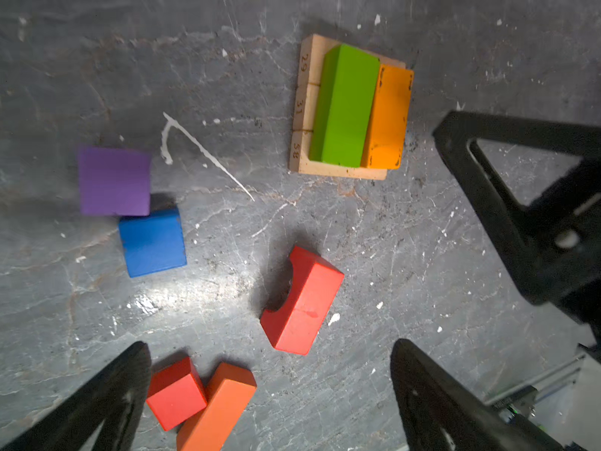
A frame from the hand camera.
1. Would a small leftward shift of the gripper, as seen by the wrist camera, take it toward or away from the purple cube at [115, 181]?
Toward
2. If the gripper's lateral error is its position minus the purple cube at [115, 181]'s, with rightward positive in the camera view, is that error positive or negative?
Positive
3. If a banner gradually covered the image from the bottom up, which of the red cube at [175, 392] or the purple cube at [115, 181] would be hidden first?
The red cube
